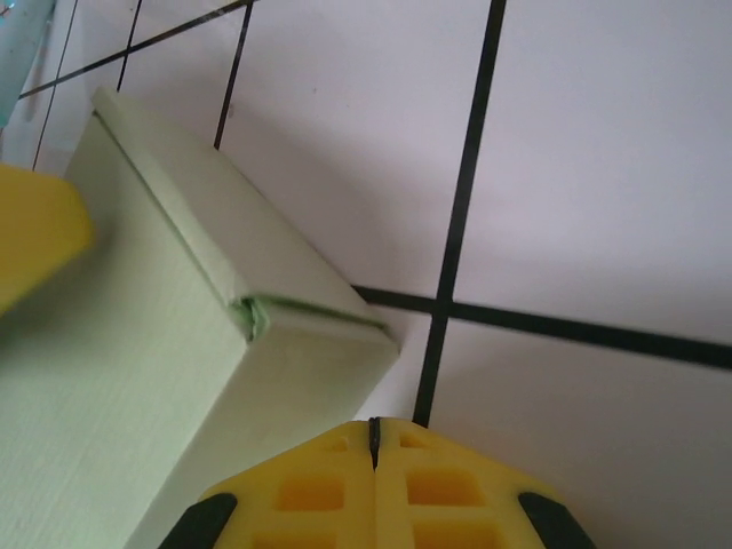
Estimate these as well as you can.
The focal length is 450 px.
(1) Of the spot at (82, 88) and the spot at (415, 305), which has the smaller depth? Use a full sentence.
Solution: The spot at (82, 88) and the spot at (415, 305) differ in depth, and the closer of them is the spot at (415, 305).
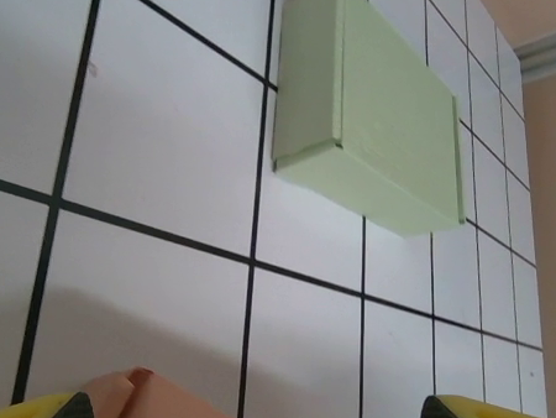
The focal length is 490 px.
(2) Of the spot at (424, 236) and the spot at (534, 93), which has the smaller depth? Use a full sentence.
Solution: The spot at (424, 236) and the spot at (534, 93) differ in depth, and the closer of them is the spot at (424, 236).
